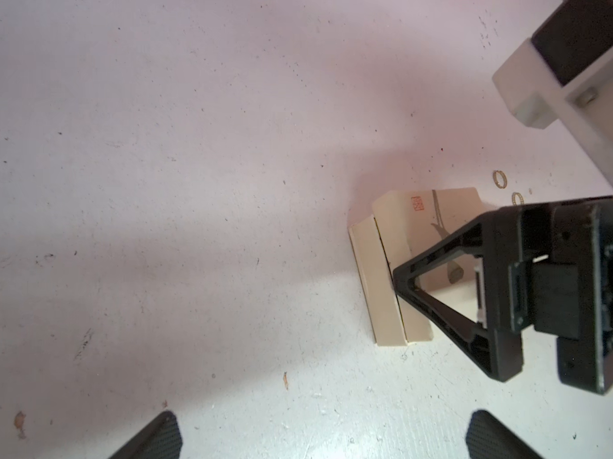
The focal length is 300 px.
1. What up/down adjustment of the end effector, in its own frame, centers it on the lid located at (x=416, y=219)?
23 millimeters up.
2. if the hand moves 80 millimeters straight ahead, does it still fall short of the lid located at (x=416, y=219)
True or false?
True.
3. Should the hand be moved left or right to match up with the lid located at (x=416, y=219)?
Right.
